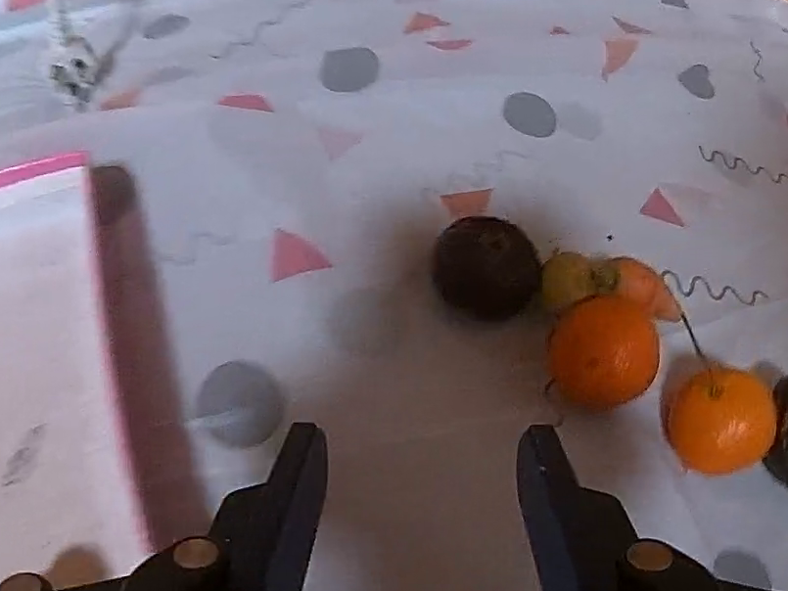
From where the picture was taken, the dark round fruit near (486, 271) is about 0.221 meters away.
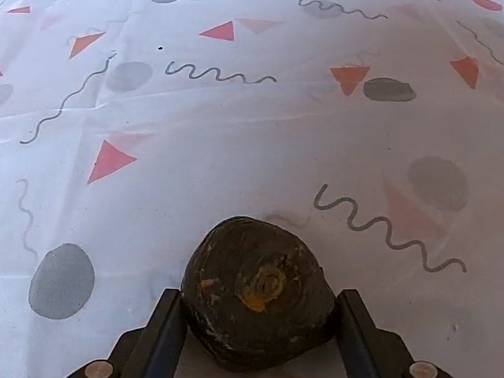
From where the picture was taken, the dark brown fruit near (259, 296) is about 0.109 meters away.
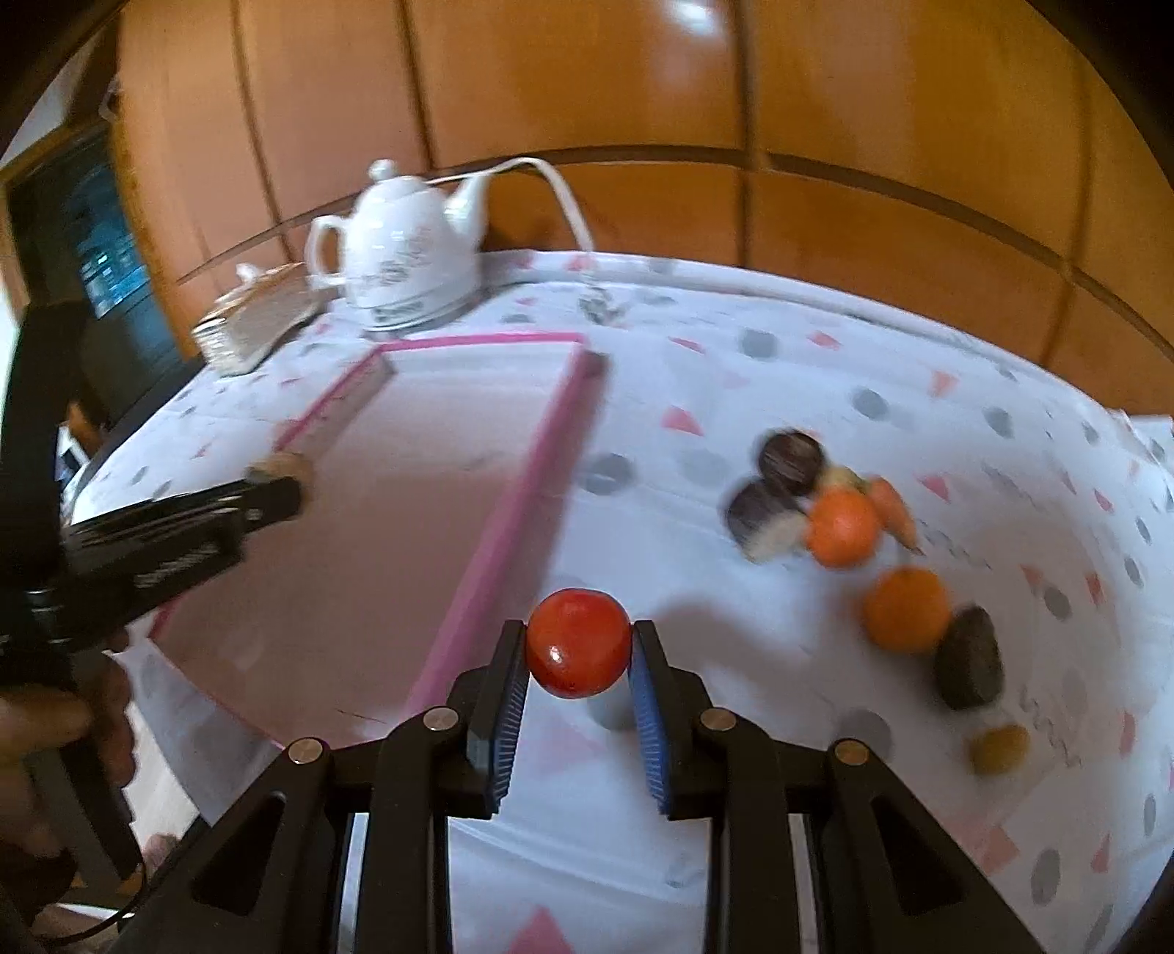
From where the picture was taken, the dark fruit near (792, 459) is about 0.224 meters away.
